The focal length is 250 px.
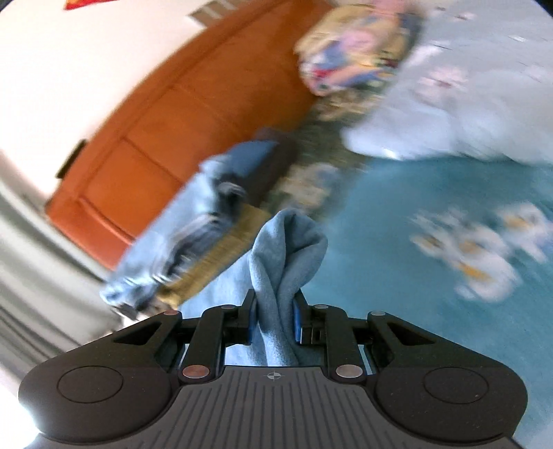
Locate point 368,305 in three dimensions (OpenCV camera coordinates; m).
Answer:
(0.134, 0.097, 0.341)

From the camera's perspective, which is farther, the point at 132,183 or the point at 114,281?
the point at 132,183

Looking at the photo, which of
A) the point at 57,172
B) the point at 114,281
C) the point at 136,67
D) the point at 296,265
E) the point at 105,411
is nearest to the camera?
the point at 105,411

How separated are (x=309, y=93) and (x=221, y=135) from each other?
0.46 meters

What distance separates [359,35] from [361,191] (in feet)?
2.02

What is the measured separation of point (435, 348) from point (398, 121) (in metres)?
0.49

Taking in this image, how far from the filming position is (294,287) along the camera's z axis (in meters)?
0.13

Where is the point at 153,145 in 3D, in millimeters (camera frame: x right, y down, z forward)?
(-426, -324, 813)

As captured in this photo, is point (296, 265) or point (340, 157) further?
point (340, 157)

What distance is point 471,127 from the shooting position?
0.941 feet

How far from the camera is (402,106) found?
446 millimetres

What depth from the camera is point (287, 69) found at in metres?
0.96

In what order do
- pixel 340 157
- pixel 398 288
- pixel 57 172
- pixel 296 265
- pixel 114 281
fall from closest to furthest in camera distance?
pixel 296 265 → pixel 398 288 → pixel 114 281 → pixel 340 157 → pixel 57 172

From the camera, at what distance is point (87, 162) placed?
2.417 ft

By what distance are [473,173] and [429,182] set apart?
0.08m

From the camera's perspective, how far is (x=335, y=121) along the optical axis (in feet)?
2.62

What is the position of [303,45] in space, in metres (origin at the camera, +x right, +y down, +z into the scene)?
(0.127, -0.794, 0.855)

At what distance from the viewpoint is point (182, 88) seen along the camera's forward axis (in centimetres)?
82.6

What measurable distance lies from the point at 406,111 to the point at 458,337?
421 millimetres

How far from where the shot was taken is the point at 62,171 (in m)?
0.73

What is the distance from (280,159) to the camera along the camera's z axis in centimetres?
78.7

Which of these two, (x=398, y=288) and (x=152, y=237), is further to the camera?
(x=152, y=237)

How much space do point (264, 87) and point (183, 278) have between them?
2.756ft
